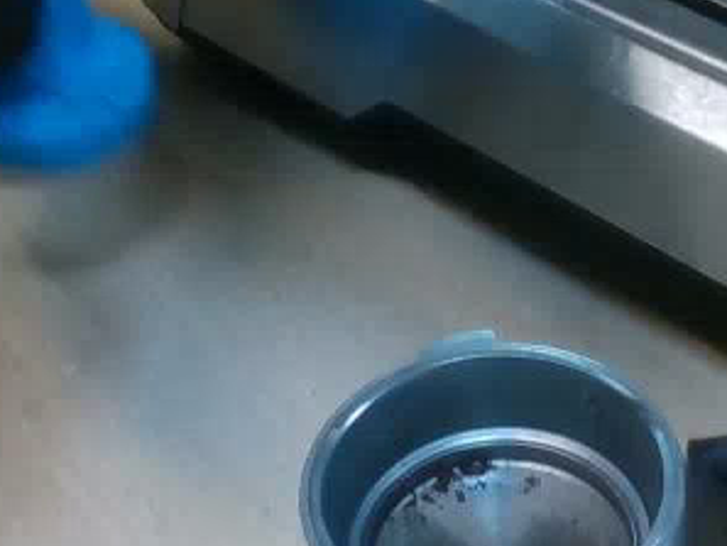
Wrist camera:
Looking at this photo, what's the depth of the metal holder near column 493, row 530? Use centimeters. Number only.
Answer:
25.2
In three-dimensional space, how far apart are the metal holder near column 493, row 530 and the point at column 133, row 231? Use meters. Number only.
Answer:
0.122
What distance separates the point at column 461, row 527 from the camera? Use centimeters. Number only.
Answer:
25.3
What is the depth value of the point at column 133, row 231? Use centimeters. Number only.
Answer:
33.4
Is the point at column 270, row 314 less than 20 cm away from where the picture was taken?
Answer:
No
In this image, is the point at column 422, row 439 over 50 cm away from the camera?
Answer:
No
